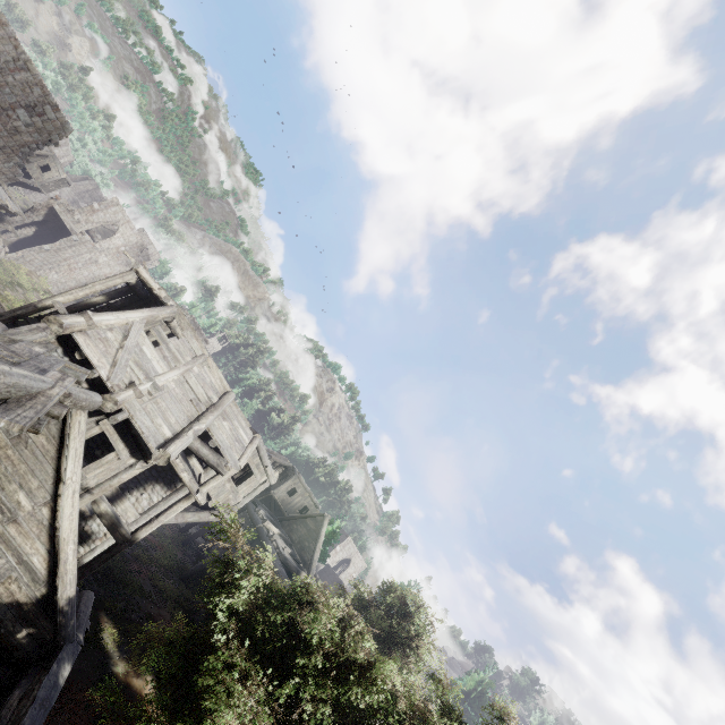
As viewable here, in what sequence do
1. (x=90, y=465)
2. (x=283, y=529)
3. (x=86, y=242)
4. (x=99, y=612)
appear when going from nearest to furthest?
(x=90, y=465)
(x=99, y=612)
(x=283, y=529)
(x=86, y=242)

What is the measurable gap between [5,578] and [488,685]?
47.3 metres

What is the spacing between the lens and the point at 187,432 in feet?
41.1

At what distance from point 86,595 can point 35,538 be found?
10.8ft

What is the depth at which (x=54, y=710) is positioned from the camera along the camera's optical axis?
1042 cm

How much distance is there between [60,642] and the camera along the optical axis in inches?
295

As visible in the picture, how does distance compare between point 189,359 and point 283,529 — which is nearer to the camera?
point 189,359

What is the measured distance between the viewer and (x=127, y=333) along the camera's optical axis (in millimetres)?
12547

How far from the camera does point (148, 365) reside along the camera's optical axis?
12.8 meters

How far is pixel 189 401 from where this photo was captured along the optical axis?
14.0 metres

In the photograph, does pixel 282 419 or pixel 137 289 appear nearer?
pixel 137 289

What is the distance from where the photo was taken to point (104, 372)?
1077cm

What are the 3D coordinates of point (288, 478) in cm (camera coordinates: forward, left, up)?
(3603, 738, -1154)

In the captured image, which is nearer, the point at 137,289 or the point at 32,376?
the point at 32,376

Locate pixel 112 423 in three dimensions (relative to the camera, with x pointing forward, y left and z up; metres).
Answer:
(10.39, 7.16, -1.74)

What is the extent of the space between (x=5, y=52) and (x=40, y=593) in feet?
86.2

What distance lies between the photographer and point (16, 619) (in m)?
7.32

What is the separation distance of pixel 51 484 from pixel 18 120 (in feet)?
72.5

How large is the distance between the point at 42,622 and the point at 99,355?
6666 mm

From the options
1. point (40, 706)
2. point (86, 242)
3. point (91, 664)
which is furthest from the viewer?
point (86, 242)

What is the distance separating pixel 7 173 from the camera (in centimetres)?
2236

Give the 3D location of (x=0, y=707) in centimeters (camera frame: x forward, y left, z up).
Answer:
(670, 669, -637)

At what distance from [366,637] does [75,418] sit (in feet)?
29.2
